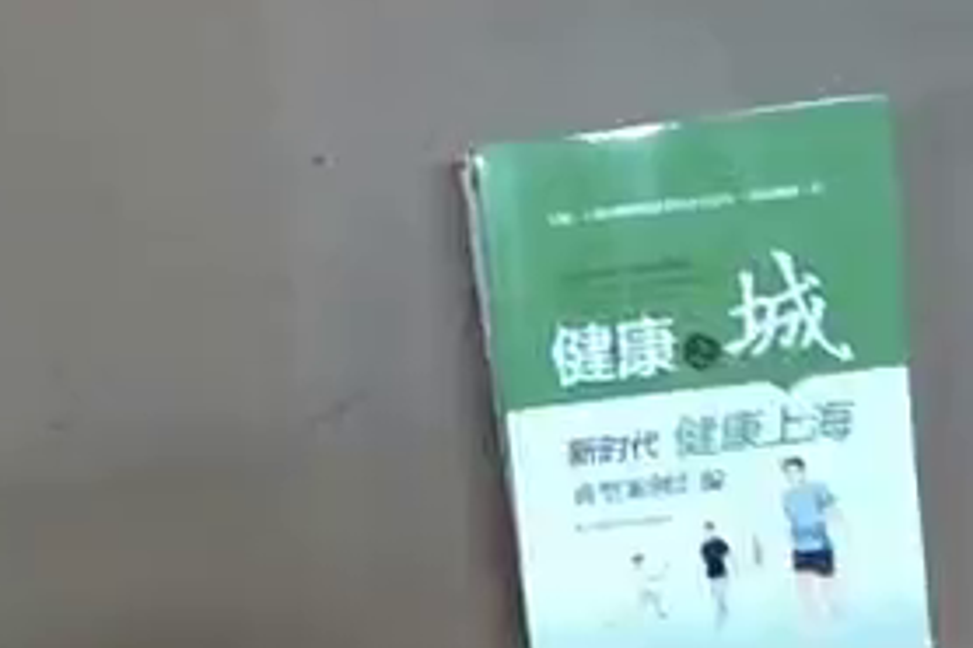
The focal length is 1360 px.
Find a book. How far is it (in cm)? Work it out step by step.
Position in the image: (694, 327)
Opposite edges: (503, 417), (907, 378)
Size in the image = √((907 - 503)² + (417 - 378)²) = 406 px
Actual size ≈ 17.2 cm
Depth = focal length × actual size / size in the image = 1360 × 17.2 / 406 = 57.6 cm
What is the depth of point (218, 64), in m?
0.61
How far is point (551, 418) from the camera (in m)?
0.58
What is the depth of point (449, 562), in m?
0.63
